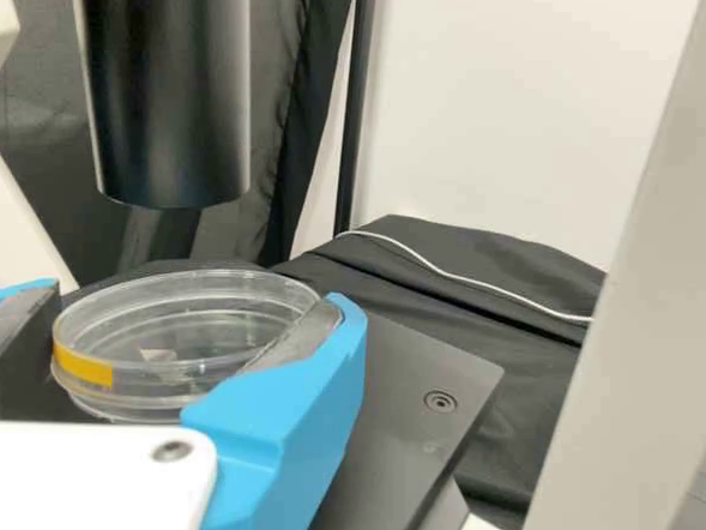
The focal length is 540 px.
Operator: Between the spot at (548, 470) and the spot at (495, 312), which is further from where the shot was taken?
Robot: the spot at (495, 312)
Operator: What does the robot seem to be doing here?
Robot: Handling a dish at a lab instrument
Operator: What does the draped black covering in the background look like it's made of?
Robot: Fabric
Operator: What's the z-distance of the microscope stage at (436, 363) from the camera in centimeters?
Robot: approx. 22.6 cm
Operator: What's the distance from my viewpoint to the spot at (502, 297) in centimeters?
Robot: approx. 72.5 cm
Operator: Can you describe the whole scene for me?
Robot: A blue and dark gripper is around a clear round dish with a strip of yellow on its side, above a flat dark platform. A black cylinder hangs down above it, and black fabric with a thin white cable lying across it fills part of the background. A pale wall and a light-coloured upright part are on the right.
